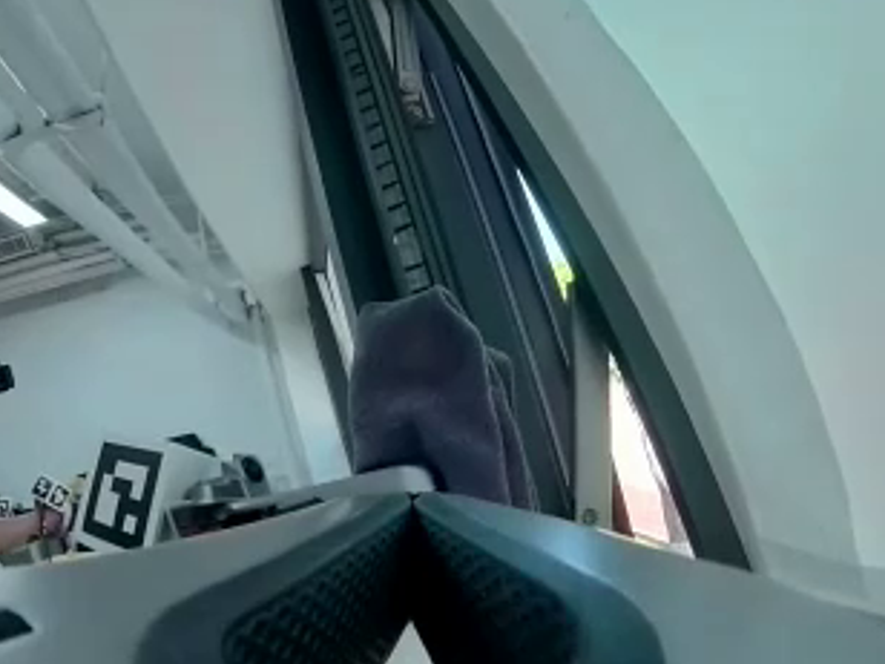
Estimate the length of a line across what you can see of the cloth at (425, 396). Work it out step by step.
Actual span ≈ 8.3 cm
Edge pixels: (349, 396), (510, 396)
Span in the image = 510 − 349 = 161 px
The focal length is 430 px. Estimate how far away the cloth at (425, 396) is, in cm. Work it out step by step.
Distance from the camera = focal length × actual span ÷ span in the image = 430 × 8.3 ÷ 161 = 22.2 cm
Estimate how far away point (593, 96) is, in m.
0.26
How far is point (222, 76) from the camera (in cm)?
68.5
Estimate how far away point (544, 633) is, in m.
0.06
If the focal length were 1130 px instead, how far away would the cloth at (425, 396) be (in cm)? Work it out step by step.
Distance from the camera = focal length × actual span ÷ span in the image = 1130 × 8.3 ÷ 161 = 58.3 cm
